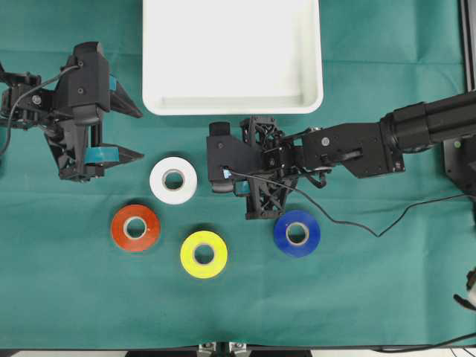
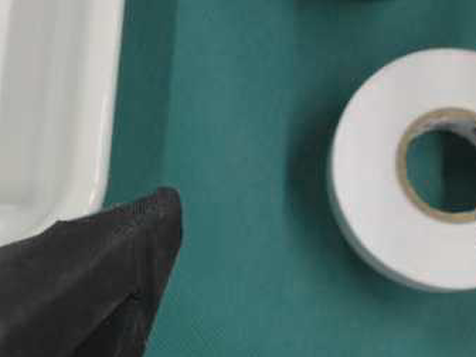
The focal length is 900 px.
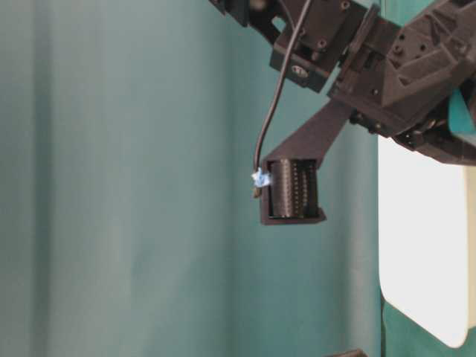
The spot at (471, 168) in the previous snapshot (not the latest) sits 11.4 inches from the camera.
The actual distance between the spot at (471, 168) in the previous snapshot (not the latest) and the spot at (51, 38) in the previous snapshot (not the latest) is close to 5.6 inches.
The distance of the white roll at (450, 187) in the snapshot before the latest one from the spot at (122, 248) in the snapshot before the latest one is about 6.9 inches.
